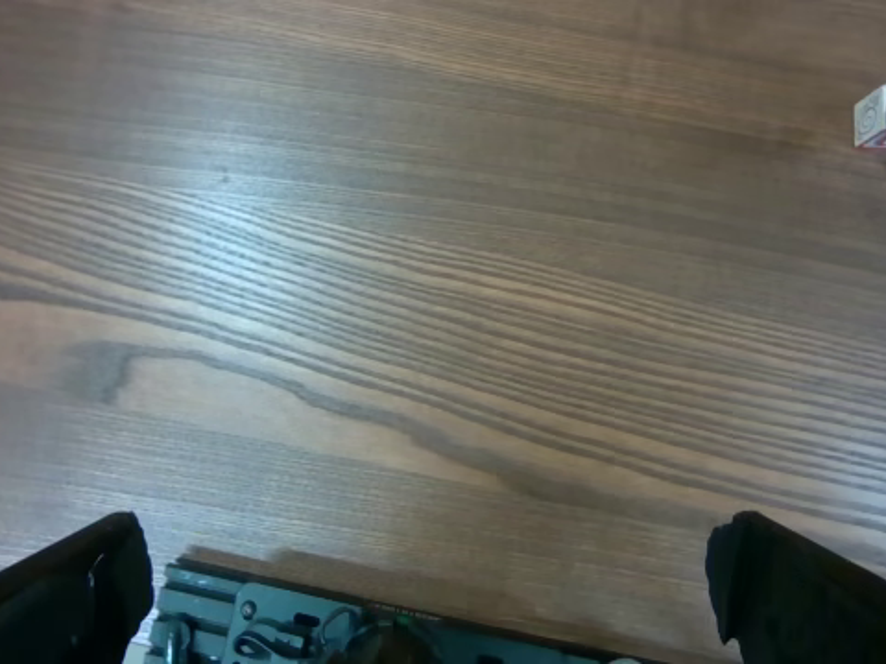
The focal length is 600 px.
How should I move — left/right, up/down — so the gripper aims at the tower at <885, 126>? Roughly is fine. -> Right 28 cm and up 3 cm.
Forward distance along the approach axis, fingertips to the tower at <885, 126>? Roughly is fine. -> 32 cm.
